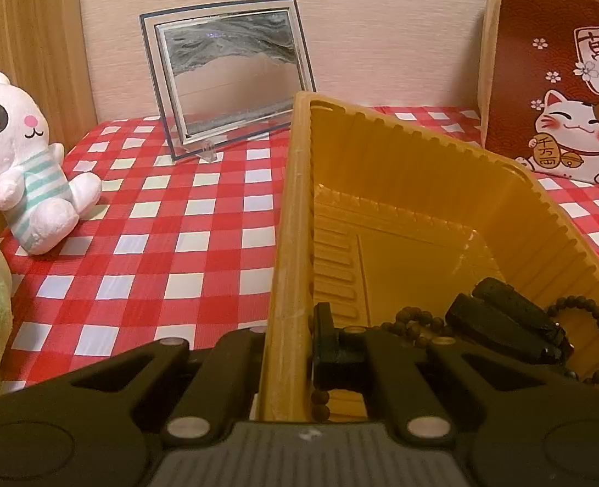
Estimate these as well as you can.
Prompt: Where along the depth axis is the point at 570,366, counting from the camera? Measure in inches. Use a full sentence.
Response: The point at 570,366 is at a depth of 7.7 in.

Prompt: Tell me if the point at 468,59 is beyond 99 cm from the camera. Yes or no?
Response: no

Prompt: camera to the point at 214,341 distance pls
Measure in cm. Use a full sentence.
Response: The point at 214,341 sits 25.7 cm from the camera.

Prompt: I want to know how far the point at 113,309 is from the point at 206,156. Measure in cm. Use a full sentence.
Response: The point at 113,309 and the point at 206,156 sit about 24.7 cm from each other.

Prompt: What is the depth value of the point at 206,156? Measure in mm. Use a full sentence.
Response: The point at 206,156 is at a depth of 468 mm.

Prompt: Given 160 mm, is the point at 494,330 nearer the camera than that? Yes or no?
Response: no

